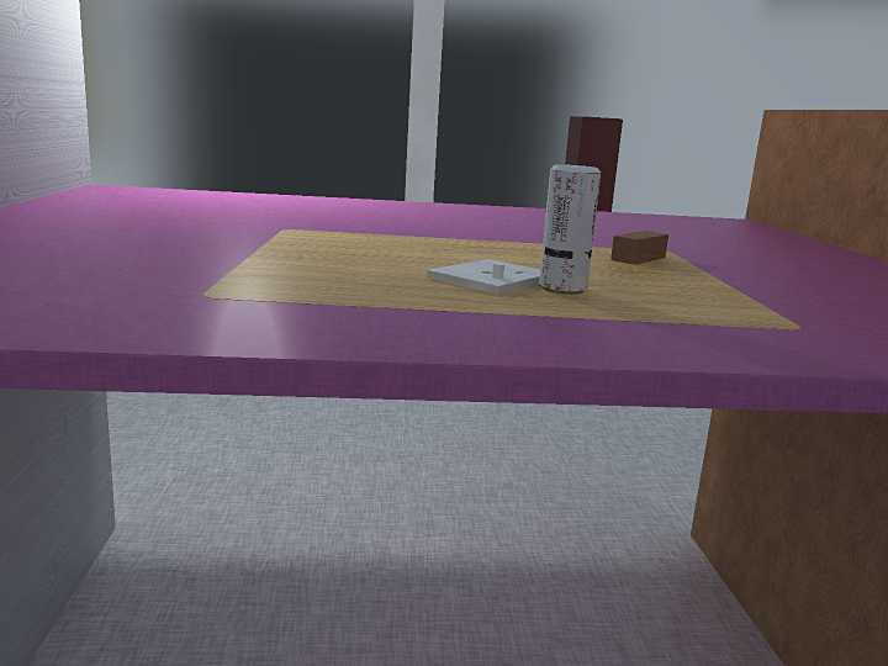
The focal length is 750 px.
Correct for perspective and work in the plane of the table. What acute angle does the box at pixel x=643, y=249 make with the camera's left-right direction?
49°
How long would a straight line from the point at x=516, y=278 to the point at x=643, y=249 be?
26.9cm
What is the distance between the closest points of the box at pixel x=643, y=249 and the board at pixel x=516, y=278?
18.4cm
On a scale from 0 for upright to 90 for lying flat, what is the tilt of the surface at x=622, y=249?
0°
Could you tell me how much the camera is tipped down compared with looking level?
16°
